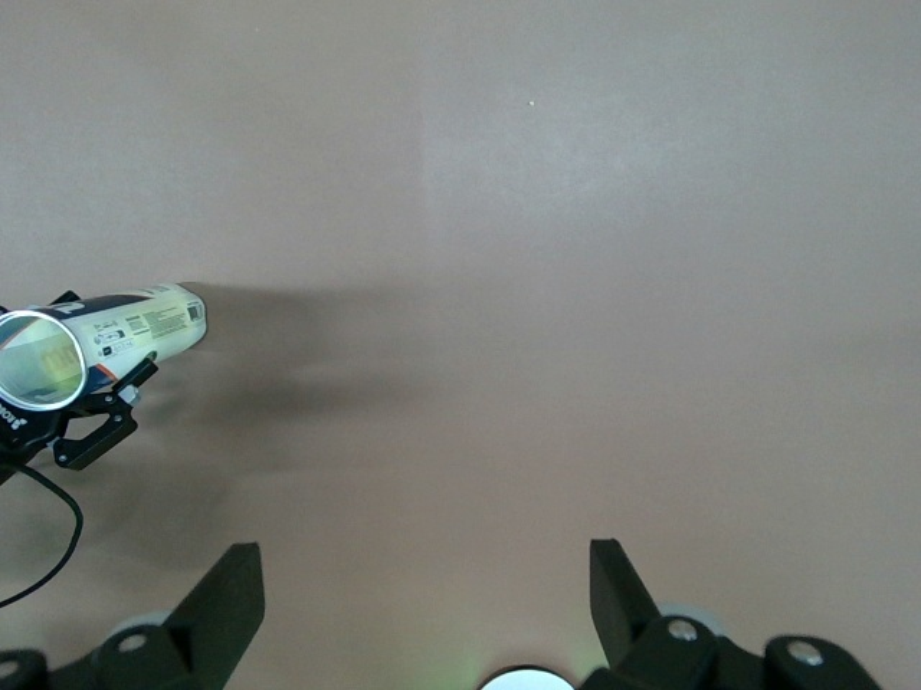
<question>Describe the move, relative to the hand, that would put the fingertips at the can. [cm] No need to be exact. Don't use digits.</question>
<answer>twenty-seven centimetres left; three centimetres up; twenty-four centimetres forward</answer>
